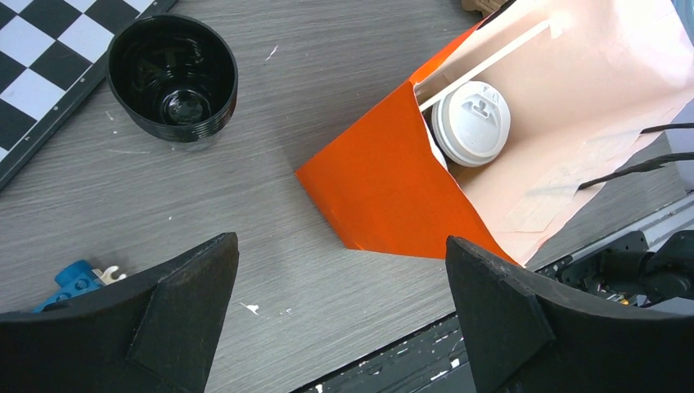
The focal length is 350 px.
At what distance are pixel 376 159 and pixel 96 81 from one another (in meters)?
0.295

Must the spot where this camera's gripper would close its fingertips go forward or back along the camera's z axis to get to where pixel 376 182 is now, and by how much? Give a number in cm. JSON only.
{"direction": "forward", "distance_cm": 10.2}

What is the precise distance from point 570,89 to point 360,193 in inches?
8.32

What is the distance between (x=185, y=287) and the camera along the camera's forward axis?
0.332ft

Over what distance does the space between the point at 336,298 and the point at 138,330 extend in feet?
1.128

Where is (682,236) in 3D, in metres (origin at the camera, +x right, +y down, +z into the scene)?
(0.437, 0.049, 0.455)

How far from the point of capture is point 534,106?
1.155ft

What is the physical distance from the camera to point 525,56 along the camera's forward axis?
12.93 inches

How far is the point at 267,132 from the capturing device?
15.98 inches

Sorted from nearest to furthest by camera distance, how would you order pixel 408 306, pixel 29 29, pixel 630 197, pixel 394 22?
pixel 29 29
pixel 408 306
pixel 394 22
pixel 630 197

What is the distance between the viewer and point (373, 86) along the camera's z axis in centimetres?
45.8

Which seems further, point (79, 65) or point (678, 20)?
point (79, 65)

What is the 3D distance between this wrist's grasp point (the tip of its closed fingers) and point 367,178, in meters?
0.116

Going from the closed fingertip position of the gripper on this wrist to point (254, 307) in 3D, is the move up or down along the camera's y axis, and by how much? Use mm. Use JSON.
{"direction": "down", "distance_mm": 99}

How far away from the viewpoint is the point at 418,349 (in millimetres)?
436

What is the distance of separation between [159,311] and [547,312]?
0.090 m

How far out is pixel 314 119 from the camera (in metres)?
0.426

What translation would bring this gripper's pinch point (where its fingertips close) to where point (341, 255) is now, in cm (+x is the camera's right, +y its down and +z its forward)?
(-0.4, 4.9, 26.8)

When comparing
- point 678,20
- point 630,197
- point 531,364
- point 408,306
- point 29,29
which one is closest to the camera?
point 531,364

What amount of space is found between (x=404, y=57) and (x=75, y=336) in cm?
48.7

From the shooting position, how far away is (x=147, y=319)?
0.082m

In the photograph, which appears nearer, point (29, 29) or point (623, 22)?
point (623, 22)

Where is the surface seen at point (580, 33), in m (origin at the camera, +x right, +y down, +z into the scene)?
(0.187, -0.133, 0.280)

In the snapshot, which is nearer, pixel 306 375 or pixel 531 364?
pixel 531 364

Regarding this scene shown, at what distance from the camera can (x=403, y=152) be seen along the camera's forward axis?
199 millimetres

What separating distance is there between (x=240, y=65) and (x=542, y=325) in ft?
1.342

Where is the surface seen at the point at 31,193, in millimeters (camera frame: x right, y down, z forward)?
(-294, -5, 326)
